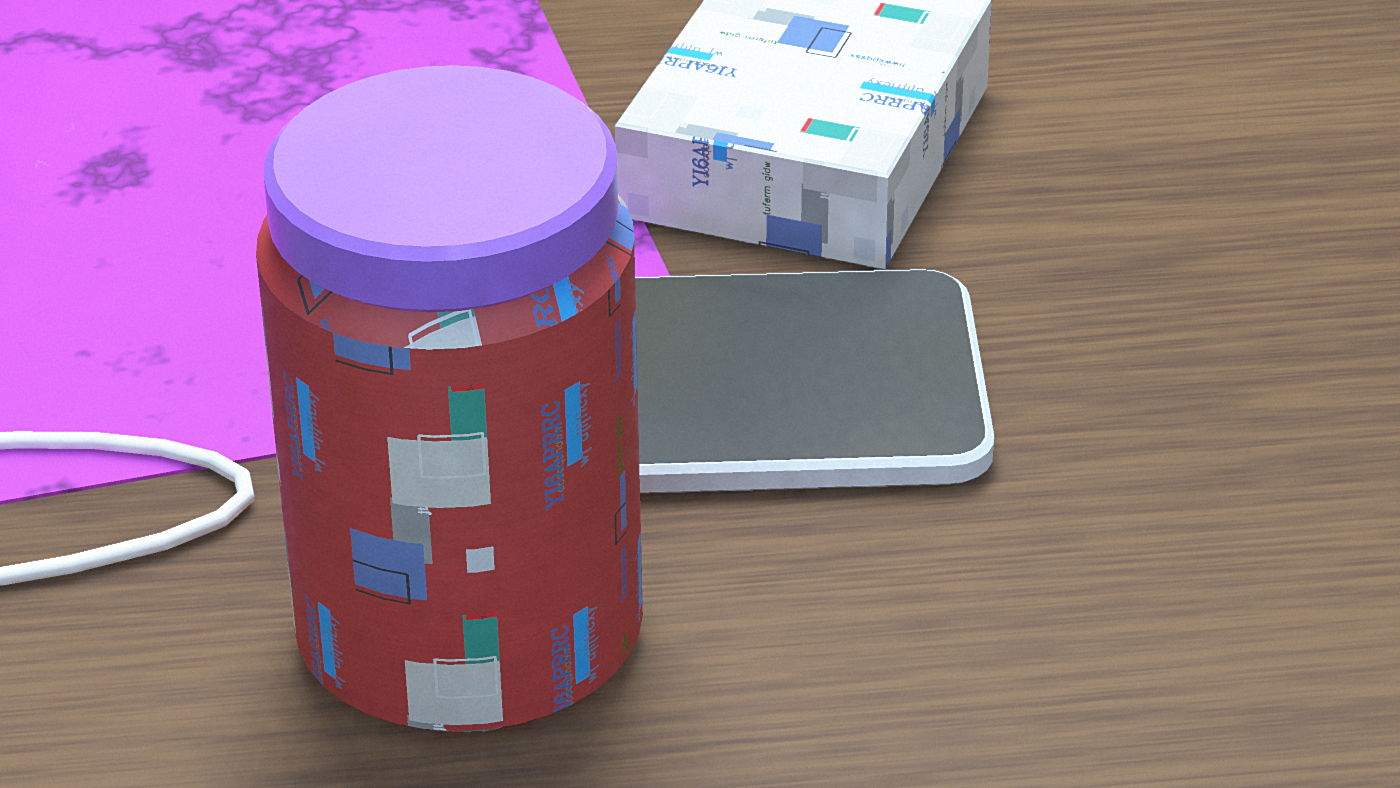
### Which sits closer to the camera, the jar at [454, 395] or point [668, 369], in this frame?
The jar at [454, 395].

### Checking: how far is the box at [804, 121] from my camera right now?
847 mm.

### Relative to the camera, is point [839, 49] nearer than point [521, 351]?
Nope.

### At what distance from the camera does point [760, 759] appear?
706 mm.

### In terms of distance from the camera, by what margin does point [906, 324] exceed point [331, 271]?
165 mm.

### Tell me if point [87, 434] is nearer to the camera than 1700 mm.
Yep.

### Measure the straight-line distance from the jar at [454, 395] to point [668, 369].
150 mm.

